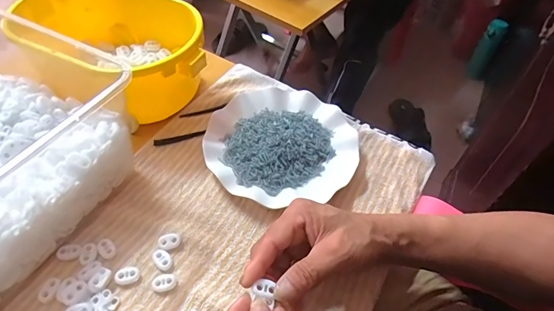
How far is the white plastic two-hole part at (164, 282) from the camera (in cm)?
35.0
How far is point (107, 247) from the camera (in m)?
0.365
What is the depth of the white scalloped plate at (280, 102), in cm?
45.7
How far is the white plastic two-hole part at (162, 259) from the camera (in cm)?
36.4
